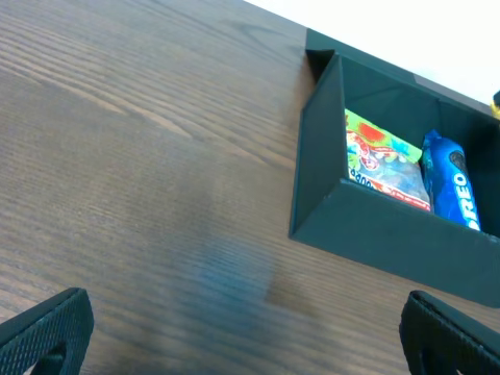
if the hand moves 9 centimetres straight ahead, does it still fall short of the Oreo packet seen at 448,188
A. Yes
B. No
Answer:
A. Yes
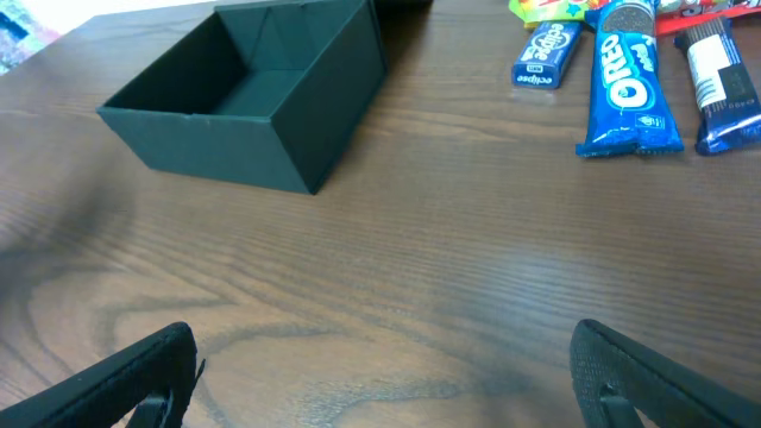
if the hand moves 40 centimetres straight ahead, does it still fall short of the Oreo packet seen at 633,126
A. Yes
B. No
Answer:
B. No
